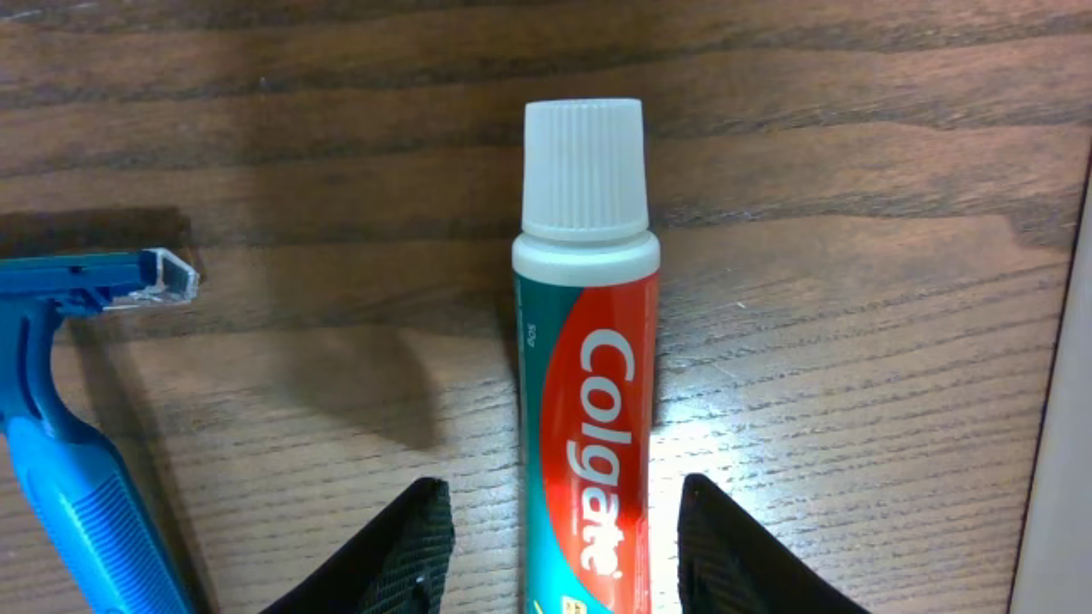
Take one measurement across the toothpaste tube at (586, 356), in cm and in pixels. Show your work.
Actual size ≈ 1.9 cm
Endpoints: (521, 356), (652, 356)
Size in the image = 652 - 521 = 131 px
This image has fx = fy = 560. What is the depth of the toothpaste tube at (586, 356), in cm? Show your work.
Depth = focal length × actual size / size in the image = 560 × 1.9 / 131 = 8.1 cm
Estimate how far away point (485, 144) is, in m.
0.09
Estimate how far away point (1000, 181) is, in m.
0.09
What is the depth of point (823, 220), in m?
0.10
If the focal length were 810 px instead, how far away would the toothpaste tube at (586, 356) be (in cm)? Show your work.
Depth = focal length × actual size / size in the image = 810 × 1.9 / 131 = 11.7 cm
